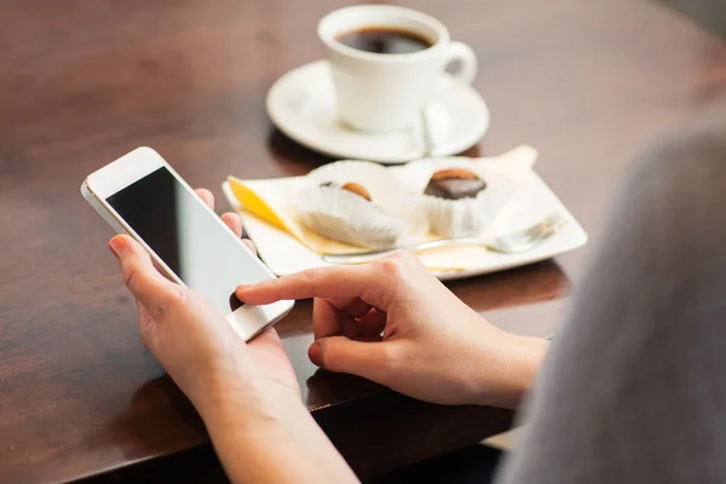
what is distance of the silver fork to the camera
82.1 centimeters.
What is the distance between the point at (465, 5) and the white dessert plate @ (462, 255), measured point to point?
37.3 centimeters.
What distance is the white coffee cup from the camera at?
89.3 centimeters.
